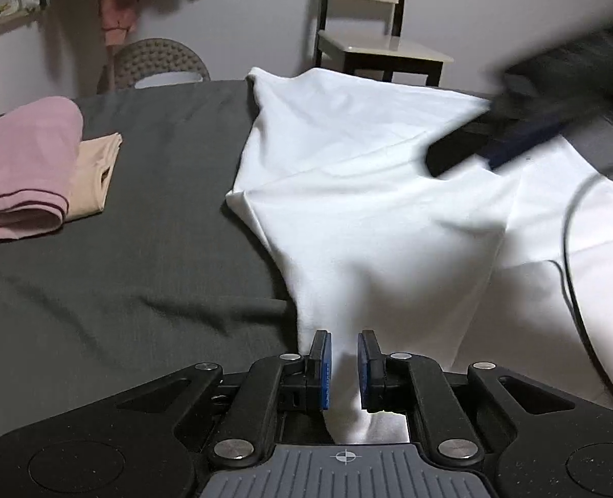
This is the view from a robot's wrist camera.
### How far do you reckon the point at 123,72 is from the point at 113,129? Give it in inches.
Best guess: 48.8in.

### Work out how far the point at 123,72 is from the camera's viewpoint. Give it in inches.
The point at 123,72 sits about 52.4in away.

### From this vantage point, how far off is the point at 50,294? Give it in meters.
It's about 0.203m away.

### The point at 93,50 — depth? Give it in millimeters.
Looks like 1203mm.

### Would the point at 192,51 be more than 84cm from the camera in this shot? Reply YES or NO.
YES.

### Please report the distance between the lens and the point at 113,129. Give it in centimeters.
38.1cm, roughly.

